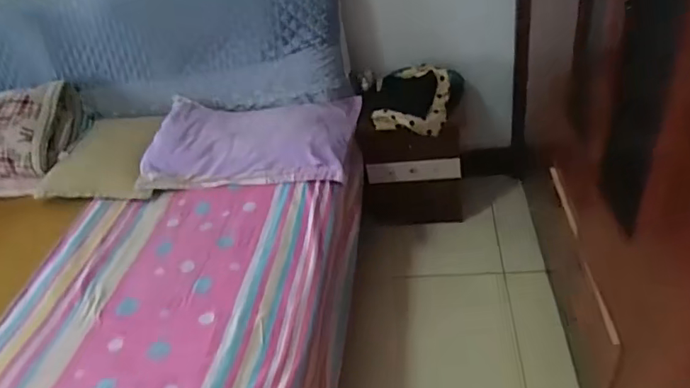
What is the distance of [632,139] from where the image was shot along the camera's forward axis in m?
0.875

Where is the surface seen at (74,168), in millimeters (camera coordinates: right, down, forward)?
(-936, -87, 1759)

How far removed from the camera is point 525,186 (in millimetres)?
2154

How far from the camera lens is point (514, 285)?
5.823 ft

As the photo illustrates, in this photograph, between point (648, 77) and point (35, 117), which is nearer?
point (648, 77)

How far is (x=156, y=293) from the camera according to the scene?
1311mm

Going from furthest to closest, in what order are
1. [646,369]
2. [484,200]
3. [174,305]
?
[484,200], [174,305], [646,369]

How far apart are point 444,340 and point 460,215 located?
0.567 meters

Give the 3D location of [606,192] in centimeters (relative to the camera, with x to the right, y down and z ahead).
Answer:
(51.8, -0.4, 100.8)

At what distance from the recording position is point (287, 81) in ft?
6.030

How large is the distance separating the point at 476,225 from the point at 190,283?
1130 mm

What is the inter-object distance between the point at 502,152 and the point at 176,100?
136.3 cm

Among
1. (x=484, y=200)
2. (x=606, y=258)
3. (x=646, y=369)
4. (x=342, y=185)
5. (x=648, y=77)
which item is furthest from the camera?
(x=484, y=200)

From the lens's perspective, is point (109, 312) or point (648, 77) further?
point (109, 312)

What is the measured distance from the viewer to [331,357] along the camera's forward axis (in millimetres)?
1291

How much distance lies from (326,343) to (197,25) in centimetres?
119.1

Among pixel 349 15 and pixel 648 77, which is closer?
pixel 648 77

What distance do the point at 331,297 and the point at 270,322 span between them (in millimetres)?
206

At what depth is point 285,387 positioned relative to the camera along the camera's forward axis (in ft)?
3.526

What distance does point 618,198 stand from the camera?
0.939 m

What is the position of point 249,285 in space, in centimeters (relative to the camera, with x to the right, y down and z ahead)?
(-24.2, 23.3, 129.6)

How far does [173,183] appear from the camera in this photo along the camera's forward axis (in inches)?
65.18

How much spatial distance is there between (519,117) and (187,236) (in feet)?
4.713
